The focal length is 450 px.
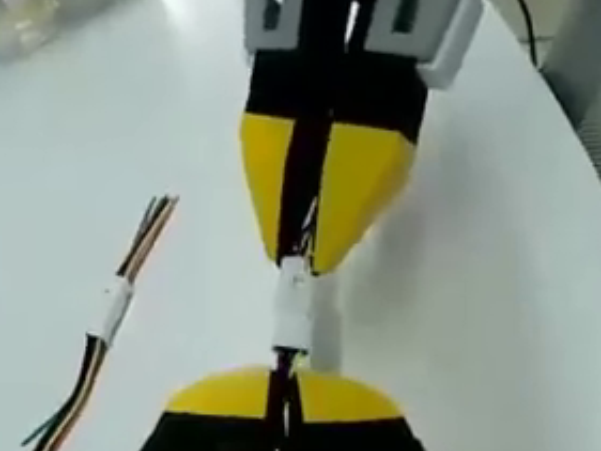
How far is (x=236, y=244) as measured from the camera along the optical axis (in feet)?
0.722

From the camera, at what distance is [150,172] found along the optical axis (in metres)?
0.276

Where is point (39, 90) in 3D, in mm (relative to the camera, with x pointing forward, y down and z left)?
(429, -142, 293)

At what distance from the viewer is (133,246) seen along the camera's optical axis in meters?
0.230

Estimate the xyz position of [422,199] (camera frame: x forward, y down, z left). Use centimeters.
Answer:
(21.6, -1.2, -6.0)

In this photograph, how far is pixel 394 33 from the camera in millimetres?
124

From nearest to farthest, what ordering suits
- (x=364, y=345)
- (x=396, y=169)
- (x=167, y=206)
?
(x=396, y=169)
(x=364, y=345)
(x=167, y=206)

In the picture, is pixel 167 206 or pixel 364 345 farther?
pixel 167 206

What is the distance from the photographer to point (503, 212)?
0.199m

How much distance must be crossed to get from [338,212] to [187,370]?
96mm

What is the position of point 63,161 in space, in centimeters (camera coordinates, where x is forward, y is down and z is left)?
(31.0, -4.4, 18.2)

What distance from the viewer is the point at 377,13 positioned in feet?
0.411

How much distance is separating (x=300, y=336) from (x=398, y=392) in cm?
5.1

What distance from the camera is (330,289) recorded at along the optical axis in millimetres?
192

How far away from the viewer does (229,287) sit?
0.203m

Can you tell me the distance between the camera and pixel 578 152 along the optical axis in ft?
0.699

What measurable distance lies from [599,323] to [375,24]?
0.468 ft

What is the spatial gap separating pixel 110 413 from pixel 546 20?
2.398m

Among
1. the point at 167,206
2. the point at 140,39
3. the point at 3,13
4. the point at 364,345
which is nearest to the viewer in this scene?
the point at 364,345

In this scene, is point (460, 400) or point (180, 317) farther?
point (180, 317)

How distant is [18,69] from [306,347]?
603 millimetres

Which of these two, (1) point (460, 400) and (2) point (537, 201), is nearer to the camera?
(1) point (460, 400)

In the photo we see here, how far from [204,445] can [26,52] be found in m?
0.707
